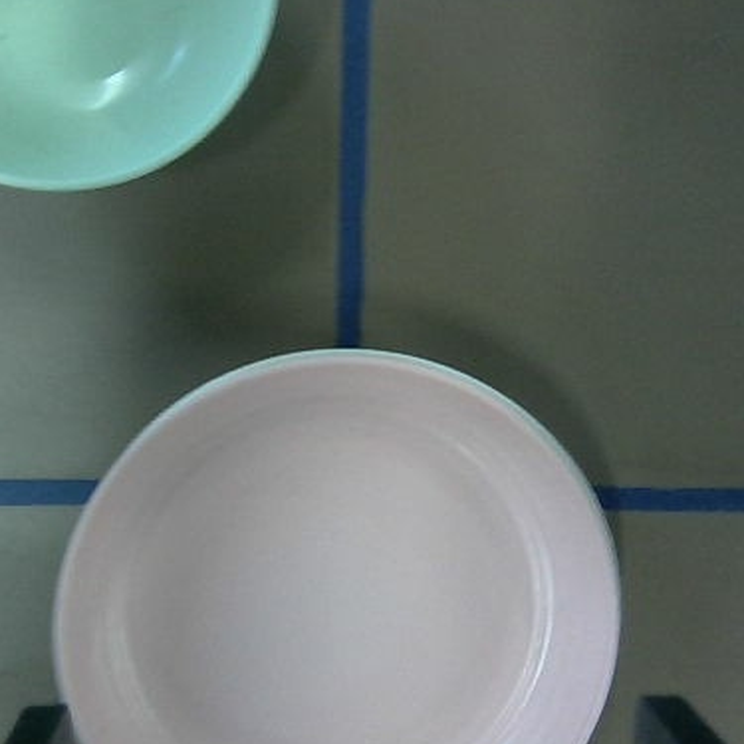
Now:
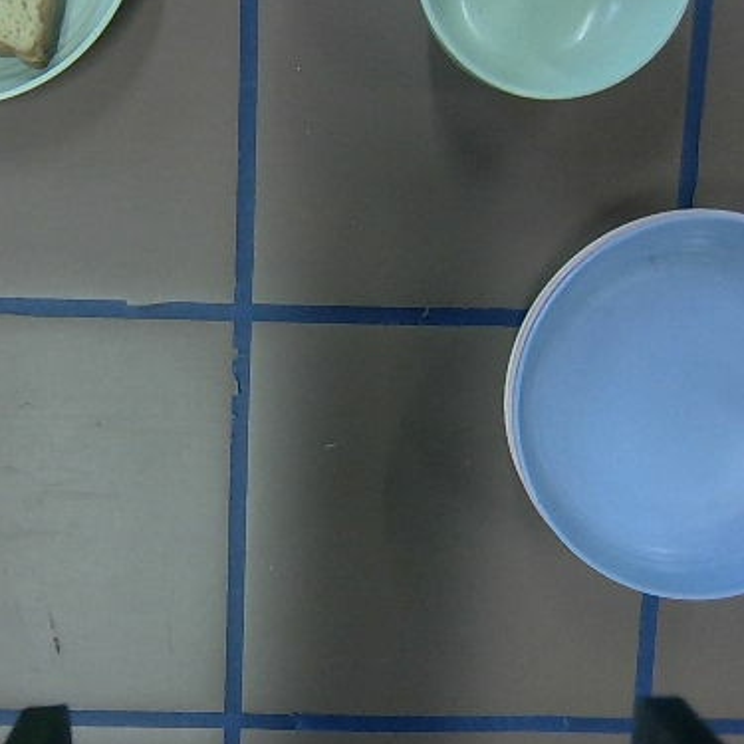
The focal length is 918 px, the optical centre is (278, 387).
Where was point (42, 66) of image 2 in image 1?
out of view
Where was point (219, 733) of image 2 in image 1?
out of view
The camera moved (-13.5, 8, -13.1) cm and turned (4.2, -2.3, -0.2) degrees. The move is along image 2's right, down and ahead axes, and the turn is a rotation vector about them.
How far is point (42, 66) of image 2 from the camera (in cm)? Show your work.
In image 1: out of view, so can't triangulate
Estimated depth ~ 46.8 cm
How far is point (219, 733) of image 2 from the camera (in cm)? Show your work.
In image 1: out of view, so can't triangulate
Estimated depth ~ 54.1 cm
